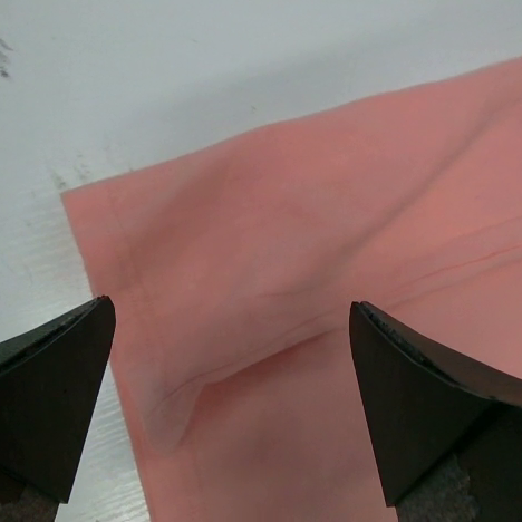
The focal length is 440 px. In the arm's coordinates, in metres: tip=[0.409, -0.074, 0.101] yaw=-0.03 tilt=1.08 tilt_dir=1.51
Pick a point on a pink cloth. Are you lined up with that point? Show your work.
Pink cloth: at (443, 203)
Going straight down, the gripper lands at: (225, 322)
Error right in the image ≈ 0.126 m
Error up in the image ≈ 0.072 m
Image right, in the arm's axes = (cos(yaw), sin(yaw)) = (cos(-0.03), sin(-0.03)) = (1.000, -0.030)
Image up, in the arm's axes = (-sin(yaw), cos(yaw)) = (0.030, 1.000)
Move = error right * image right + error up * image up = 0.126 * (1.000, -0.030) + 0.072 * (0.030, 1.000) = (0.128, 0.068) m
Target = tip + move = (0.409, -0.074) + (0.128, 0.068) = (0.537, -0.006) m
Distance to move = sqrt(0.128^2 + 0.068^2) = 0.145 m
Lined up (within 0.02 m)? 0.145 >= 0.02, so no
